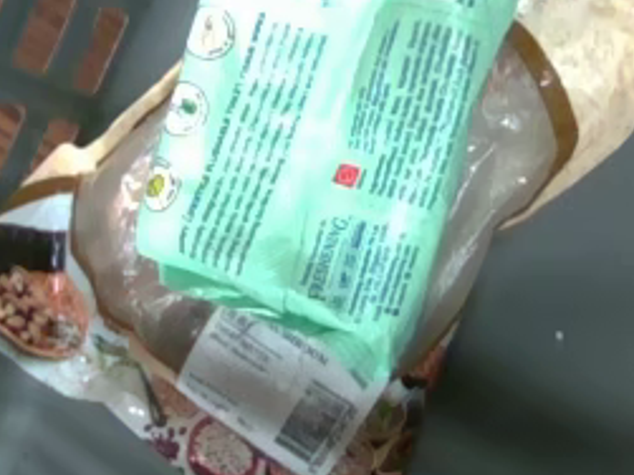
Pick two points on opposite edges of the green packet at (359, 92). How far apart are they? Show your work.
Real size ~ 6.9 cm
Edge pixels: (187, 45), (465, 122)
Size in the image = sqrt((465 - 187)**2 + (122 - 45)**2) = 288 px
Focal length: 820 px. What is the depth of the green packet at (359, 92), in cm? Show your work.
Distance = focal length * real size / size in the image = 820 * 6.9 / 288 = 19.6 cm
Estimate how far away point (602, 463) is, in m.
0.23
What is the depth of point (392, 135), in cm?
18.7
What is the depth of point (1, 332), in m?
0.23
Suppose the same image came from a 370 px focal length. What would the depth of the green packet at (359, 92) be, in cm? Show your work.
Distance = focal length * real size / size in the image = 370 * 6.9 / 288 = 8.9 cm
